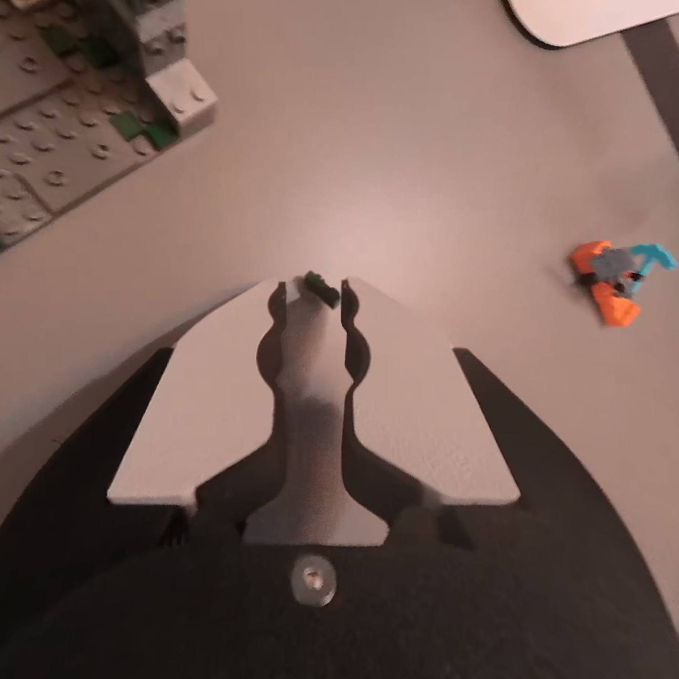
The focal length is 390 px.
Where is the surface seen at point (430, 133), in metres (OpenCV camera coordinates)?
(0.041, -0.095, 0.174)

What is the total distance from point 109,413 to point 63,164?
0.295 ft

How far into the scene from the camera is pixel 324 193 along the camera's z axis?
15.5 cm

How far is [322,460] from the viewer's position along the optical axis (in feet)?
0.52

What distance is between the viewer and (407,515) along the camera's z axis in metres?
0.06

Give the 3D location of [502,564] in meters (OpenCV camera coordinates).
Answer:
(0.022, 0.031, 0.059)

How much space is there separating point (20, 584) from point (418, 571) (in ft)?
0.17

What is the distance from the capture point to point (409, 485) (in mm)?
69

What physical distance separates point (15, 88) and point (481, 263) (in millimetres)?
189

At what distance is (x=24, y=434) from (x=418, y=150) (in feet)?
0.61

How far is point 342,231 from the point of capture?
0.16m

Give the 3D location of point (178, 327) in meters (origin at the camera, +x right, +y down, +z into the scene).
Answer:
(-0.058, -0.005, 0.135)

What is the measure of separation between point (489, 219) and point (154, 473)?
17.8 cm

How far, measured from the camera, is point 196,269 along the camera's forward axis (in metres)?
0.14

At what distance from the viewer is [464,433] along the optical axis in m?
0.08

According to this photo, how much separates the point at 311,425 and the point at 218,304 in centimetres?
5.9

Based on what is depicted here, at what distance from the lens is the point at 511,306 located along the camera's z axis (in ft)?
0.63

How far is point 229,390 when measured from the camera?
83mm
